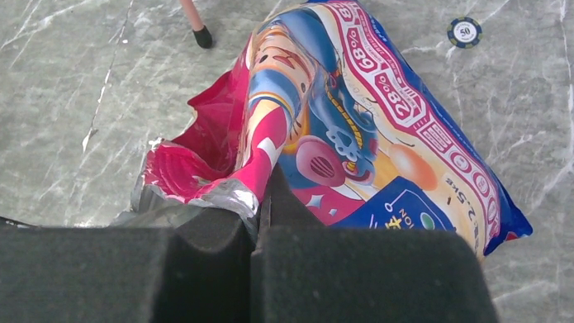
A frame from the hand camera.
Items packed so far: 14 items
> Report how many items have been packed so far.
14 items
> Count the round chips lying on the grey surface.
There is one round chip on the surface.
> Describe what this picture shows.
A dark gripper holds a shiny blue, pink and cream printed bag over a grey marbled surface, with a small round chip lying nearby.
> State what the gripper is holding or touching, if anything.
The gripper is holding a colorful plastic snack-style bag by its crumpled pink and silver end.
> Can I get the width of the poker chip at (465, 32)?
Width-wise, the poker chip at (465, 32) comes in at 4.2 centimetres.
